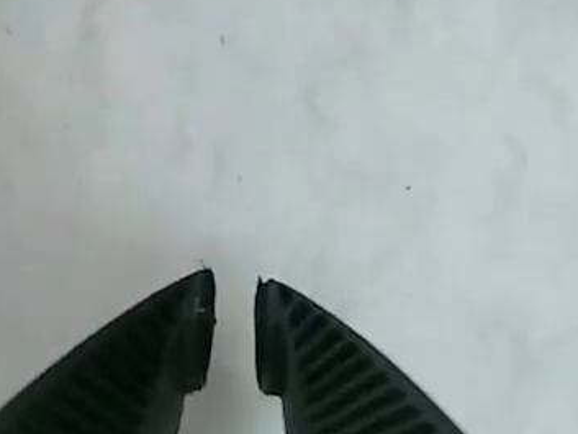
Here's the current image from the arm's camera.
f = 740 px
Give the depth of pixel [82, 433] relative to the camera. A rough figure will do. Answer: Close to 4 in.
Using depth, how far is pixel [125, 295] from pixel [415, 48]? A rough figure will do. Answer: It comes to 3 in.
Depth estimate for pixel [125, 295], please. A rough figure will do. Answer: Approximately 6 in.
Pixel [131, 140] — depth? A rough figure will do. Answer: It's about 6 in away.
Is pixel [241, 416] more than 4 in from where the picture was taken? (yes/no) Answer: yes
